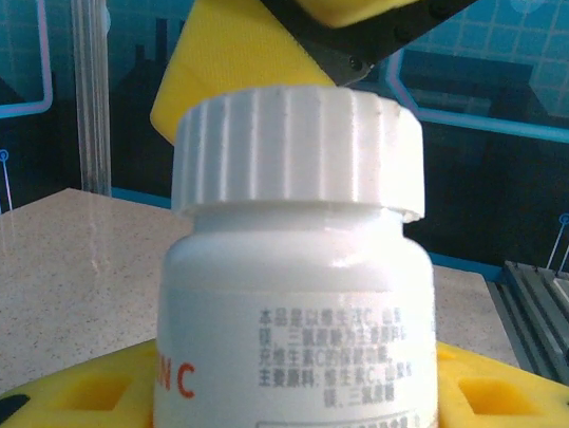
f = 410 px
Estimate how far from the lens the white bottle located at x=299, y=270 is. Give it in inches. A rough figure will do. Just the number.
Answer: 2
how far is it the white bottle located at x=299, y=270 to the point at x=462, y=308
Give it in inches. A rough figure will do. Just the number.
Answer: 21
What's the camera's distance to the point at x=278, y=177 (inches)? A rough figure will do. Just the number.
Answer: 2
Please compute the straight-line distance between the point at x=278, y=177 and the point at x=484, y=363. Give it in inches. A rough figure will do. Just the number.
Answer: 2
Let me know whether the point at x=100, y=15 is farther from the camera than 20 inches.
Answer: Yes
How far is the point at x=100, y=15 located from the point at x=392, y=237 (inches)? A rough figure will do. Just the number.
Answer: 30
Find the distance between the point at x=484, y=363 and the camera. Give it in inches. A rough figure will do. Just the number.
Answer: 3
